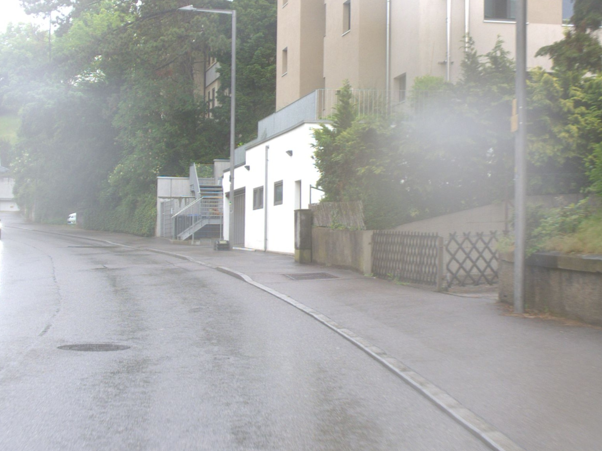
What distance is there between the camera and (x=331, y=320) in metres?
18.2

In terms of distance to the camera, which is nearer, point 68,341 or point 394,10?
point 68,341

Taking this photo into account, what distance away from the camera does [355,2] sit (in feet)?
148

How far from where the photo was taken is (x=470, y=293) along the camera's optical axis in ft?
73.5

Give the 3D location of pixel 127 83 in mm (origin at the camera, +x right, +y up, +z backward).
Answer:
(-9736, 7921, -75445)

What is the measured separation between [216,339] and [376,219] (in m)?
12.2

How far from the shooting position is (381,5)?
1694 inches

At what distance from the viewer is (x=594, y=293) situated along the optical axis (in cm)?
1548

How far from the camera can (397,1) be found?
43.1 meters

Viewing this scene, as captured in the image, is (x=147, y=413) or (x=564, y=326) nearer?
(x=147, y=413)

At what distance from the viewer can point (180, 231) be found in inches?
2384

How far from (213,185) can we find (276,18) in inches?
341

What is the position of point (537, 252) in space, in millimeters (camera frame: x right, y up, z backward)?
(3039, -344, -17334)

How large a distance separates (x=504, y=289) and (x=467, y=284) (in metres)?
0.82

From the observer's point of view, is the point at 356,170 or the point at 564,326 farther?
the point at 356,170

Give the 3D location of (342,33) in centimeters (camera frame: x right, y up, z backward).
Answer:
(145, 667, -4684)

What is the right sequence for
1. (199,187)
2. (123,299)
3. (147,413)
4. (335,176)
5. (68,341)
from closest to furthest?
(147,413) → (68,341) → (123,299) → (335,176) → (199,187)

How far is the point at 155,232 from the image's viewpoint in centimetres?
6434

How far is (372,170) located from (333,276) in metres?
2.32

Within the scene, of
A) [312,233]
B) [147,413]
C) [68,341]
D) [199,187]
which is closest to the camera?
[147,413]

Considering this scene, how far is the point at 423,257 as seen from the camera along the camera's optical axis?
2447 centimetres

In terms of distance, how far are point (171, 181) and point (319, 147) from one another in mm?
26173

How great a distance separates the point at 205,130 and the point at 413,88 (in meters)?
24.8
